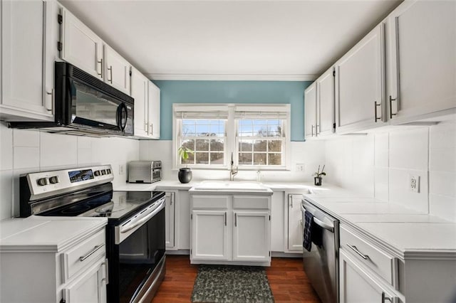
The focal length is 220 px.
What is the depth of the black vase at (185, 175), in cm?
285.4
